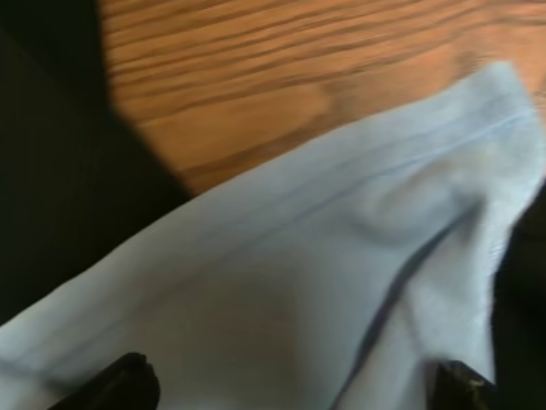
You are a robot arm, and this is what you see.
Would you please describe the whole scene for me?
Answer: A piece of pale fabric with a stitched hem and some folds stretches across the view. Behind it is a brown surface with visible wood grain, and there are very dark areas at the left and right. Dark gripper tips appear along the bottom edge, and the image is slightly blurry.
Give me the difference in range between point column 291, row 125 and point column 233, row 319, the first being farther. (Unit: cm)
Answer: Estimated 2.0 cm.
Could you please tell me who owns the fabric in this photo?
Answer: The photo can't show that.
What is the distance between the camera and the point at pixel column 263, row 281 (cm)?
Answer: The point at pixel column 263, row 281 sits about 11.3 cm away.
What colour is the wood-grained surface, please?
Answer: Orange-brown.
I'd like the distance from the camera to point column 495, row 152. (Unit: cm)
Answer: Somewhere near 10.7 cm.
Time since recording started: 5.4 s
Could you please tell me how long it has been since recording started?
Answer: It has been 5.4 seconds since recording started.
